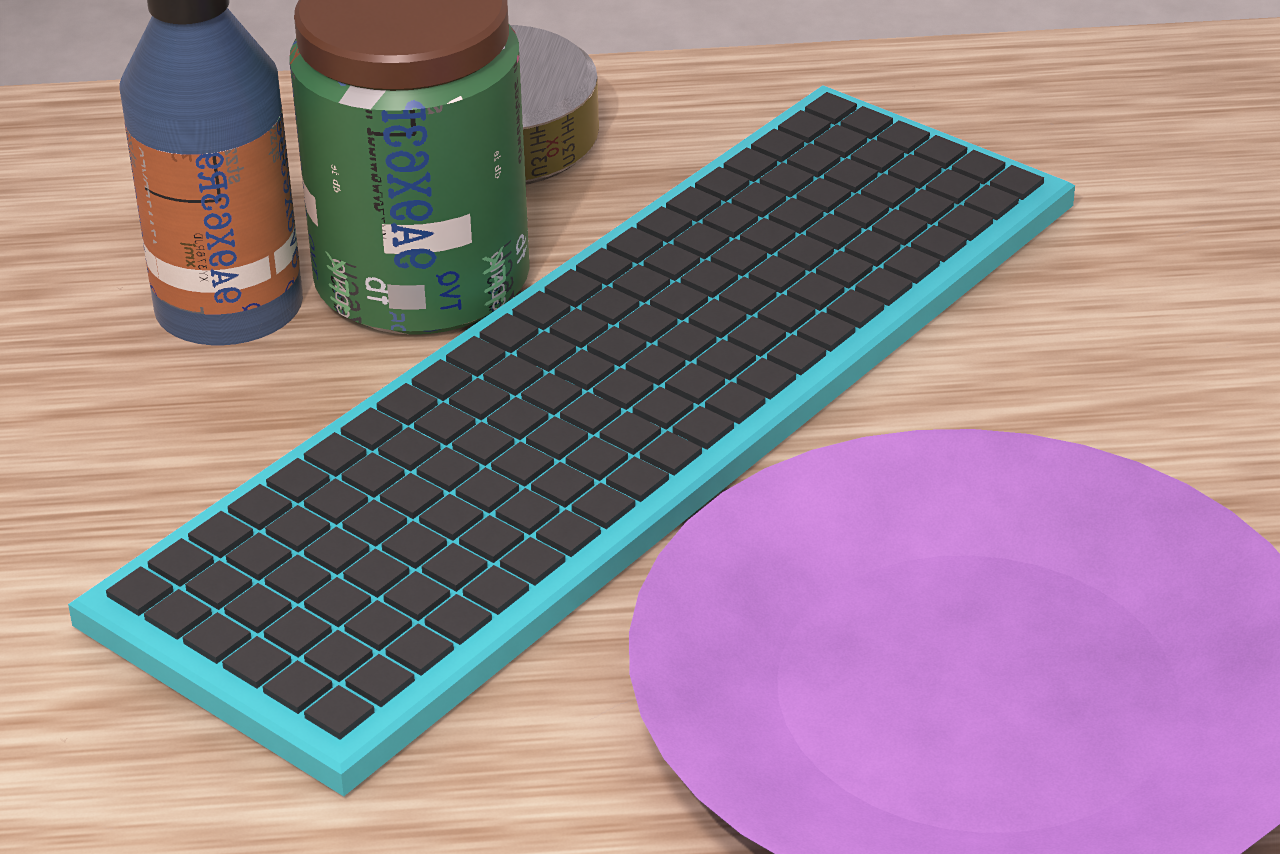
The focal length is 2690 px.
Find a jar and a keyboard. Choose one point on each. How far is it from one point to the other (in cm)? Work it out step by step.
Jar: pixel (411, 159), depth ≈ 100.2 cm
Keyboard: pixel (562, 434), depth ≈ 98.0 cm
Gap in the image plane ≈ 11.7 cm
Depth gap = 100.2 − 98.0 = 2.2 cm
Distance = √(gap in the image plane² + depth gap²) = √(11.7² + 2.2²) = 11.9 cm
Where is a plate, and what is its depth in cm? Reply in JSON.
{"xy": [967, 654], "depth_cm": 90.4}
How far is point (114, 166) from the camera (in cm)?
115.9
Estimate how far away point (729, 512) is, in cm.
93.9
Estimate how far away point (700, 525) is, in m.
0.932
